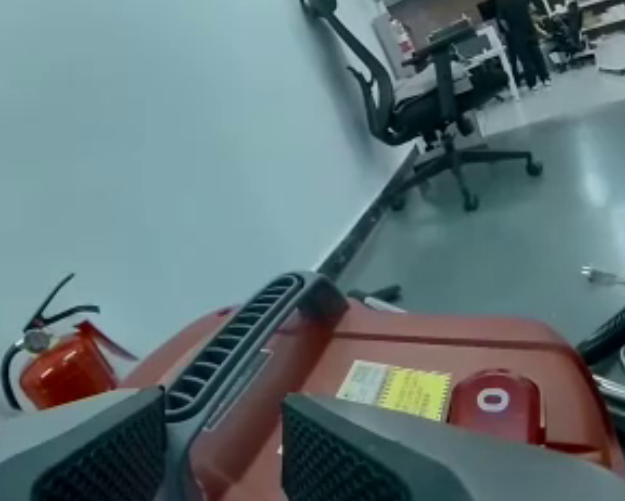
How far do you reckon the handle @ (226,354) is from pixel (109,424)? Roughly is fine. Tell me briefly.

The distance is about 7 centimeters.

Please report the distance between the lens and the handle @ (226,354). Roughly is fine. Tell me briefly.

I'd estimate 13 centimeters.

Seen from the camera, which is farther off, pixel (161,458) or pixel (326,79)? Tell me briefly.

Pixel (326,79) is farther.

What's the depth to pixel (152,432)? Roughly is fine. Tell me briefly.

9 centimeters.

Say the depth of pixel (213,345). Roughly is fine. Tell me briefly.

It's roughly 14 centimeters from the lens.

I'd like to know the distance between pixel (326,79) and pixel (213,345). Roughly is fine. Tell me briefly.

roughly 145 centimeters

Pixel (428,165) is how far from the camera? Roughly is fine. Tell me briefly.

The depth is 156 centimeters.

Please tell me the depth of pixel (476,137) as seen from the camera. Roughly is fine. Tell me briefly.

Close to 168 centimeters.

